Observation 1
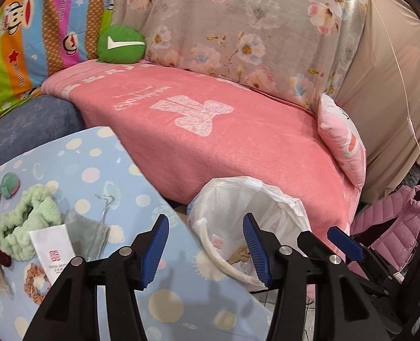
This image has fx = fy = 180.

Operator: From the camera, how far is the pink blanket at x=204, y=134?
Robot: Approximately 46cm.
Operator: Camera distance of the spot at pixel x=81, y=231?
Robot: Looks like 22cm.
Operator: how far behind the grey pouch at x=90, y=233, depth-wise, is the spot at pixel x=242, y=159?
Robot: 20cm farther.
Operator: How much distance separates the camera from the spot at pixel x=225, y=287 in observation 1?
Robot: Its depth is about 23cm.
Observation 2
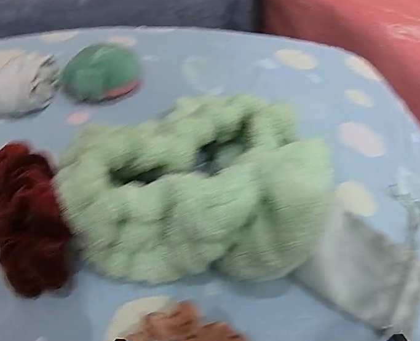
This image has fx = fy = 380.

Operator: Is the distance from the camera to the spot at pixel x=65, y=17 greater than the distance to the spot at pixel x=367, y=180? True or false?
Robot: true
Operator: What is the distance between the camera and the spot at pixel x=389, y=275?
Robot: The camera is 22cm from the spot at pixel x=389, y=275.
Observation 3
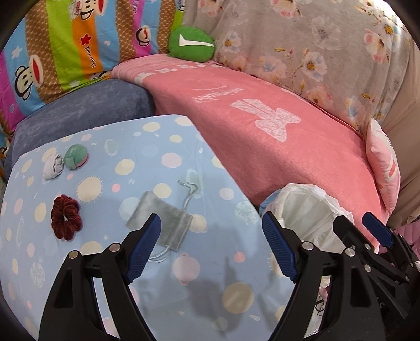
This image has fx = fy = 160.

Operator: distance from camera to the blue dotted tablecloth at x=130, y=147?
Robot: Depth: 35cm.
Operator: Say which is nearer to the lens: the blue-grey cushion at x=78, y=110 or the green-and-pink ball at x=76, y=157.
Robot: I'd say the green-and-pink ball.
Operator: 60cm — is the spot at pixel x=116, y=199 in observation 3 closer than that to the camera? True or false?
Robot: true
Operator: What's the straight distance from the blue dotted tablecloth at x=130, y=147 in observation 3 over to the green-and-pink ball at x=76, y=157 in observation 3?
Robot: I'd say 14cm.
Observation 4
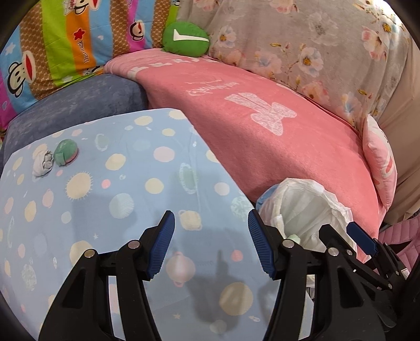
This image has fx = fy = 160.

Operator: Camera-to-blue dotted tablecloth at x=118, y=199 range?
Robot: The blue dotted tablecloth at x=118, y=199 sits about 24cm away.
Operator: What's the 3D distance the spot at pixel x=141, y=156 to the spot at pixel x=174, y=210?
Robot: It's about 14cm.
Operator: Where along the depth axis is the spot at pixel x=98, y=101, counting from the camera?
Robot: 49cm, roughly.
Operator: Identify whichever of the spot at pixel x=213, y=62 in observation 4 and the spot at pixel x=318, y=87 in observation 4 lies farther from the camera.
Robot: The spot at pixel x=213, y=62 in observation 4 is farther.
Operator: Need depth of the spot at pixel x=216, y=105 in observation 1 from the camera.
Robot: It's 62cm away.
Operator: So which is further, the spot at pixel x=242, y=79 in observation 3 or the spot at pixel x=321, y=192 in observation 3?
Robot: The spot at pixel x=242, y=79 in observation 3.
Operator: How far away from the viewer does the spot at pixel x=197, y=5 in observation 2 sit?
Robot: It's about 64cm away.
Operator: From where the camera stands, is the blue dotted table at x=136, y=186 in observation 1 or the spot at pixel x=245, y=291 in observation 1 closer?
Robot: Going with the spot at pixel x=245, y=291 in observation 1.
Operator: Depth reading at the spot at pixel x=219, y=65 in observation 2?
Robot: The spot at pixel x=219, y=65 in observation 2 sits about 39cm away.
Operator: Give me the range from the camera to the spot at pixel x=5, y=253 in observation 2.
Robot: Roughly 18cm from the viewpoint.
